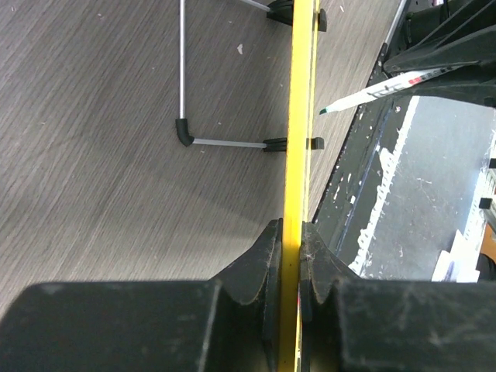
the marker located at (408, 79) sideways distance from gripper: 8 centimetres right
the marker located at (408, 79) forward separation from the gripper tips along the tool axis: 13 centimetres
